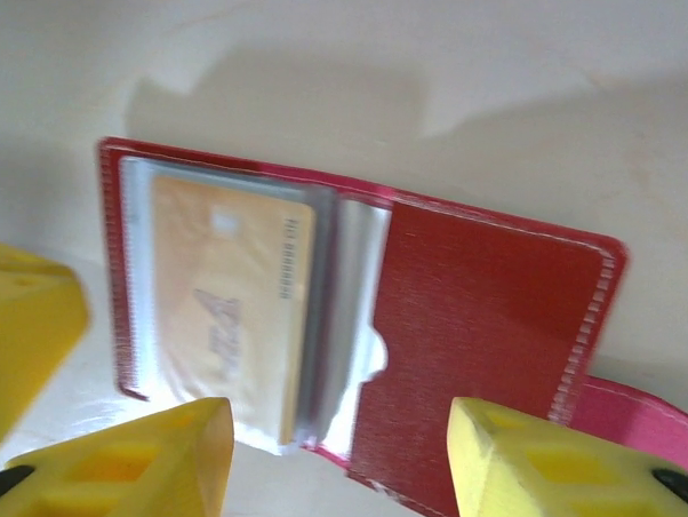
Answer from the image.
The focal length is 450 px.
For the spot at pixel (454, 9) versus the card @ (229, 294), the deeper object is the card @ (229, 294).
